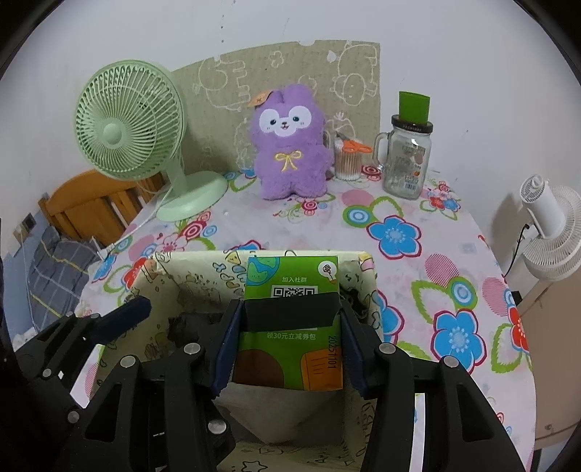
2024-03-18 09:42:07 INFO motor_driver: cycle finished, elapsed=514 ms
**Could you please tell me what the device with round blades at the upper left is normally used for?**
Blowing air to cool people

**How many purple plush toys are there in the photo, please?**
Just one

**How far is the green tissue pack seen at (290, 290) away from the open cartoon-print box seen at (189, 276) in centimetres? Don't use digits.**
twelve centimetres

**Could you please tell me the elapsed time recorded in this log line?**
514 ms

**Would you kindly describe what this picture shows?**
A black gripper holds a green pack with a black band over an open, pale fabric box on a floral tablecloth, with a purple plush toy, a glass jar and fans nearby.

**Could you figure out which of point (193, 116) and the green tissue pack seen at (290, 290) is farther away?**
point (193, 116)

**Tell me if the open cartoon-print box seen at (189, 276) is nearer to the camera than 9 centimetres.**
no

